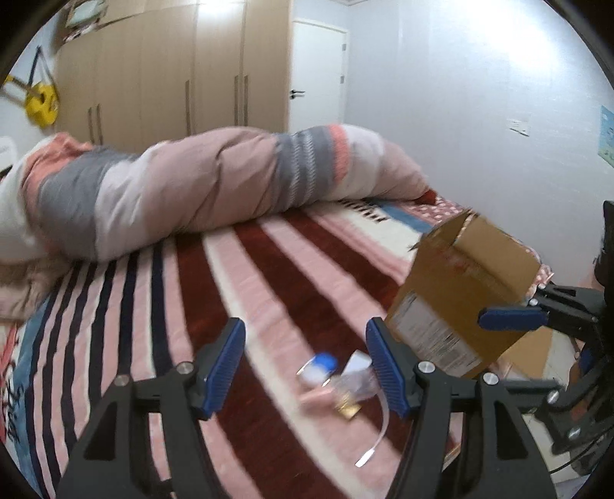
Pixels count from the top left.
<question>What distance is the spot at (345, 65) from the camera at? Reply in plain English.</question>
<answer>Depth: 2.21 m.</answer>
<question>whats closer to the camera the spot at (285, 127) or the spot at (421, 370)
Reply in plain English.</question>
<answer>The spot at (421, 370) is in front.</answer>
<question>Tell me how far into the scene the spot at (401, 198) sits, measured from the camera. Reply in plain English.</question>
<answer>0.72 m, roughly.</answer>
